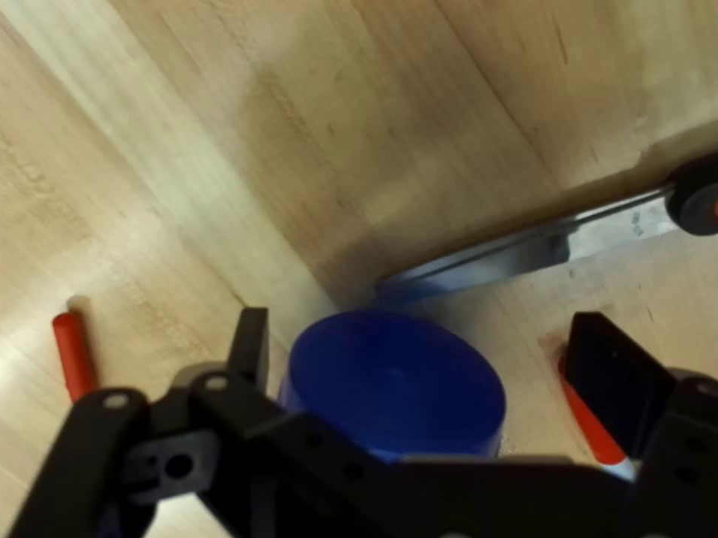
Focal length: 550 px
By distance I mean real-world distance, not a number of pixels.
[request] Tell me the distance between the spot at column 7, row 494 and the spot at column 79, row 360. Use a full sentence.
[reply] From the spot at column 7, row 494 to the spot at column 79, row 360 it is 12 centimetres.
[request] Give the 3D distance separating the spot at column 517, row 515 and the spot at column 212, row 347. Use a full sentence.
[reply] The direct distance between the spot at column 517, row 515 and the spot at column 212, row 347 works out to 14 centimetres.
[request] Looking at this photo, what's the depth of the spot at column 40, row 450? Use a full sentence.
[reply] In camera coordinates, the spot at column 40, row 450 has a depth of 24 centimetres.
[request] What's the camera's distance to the spot at column 7, row 494? Use a full sentence.
[reply] From the lens, the spot at column 7, row 494 is about 26 centimetres away.
